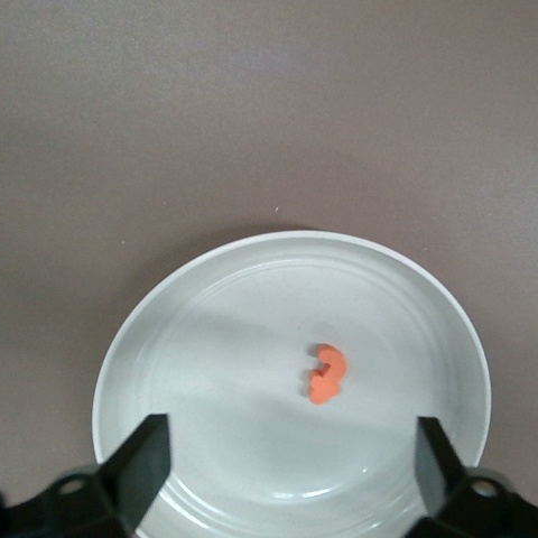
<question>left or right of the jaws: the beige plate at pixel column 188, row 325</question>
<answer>left</answer>
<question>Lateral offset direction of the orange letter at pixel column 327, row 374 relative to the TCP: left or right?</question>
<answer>right</answer>
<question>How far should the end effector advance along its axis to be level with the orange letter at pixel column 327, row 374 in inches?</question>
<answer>2.5 inches</answer>
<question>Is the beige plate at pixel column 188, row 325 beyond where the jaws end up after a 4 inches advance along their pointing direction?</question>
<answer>no</answer>
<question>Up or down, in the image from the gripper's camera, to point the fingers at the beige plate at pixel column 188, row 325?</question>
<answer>up</answer>
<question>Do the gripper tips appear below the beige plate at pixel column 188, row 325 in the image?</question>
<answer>yes</answer>
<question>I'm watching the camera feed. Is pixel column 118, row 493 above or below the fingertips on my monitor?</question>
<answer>below</answer>
